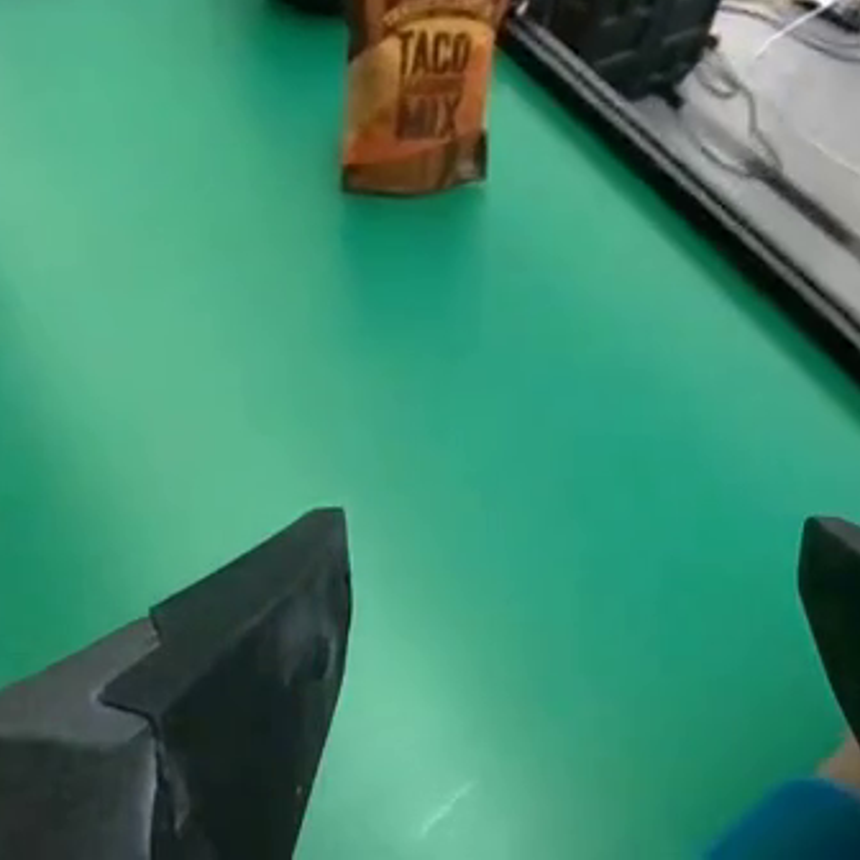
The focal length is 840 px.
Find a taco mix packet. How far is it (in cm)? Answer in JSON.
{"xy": [421, 67], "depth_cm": 37.6}
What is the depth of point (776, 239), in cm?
43.9
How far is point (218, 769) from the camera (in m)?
0.068
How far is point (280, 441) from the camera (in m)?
0.333
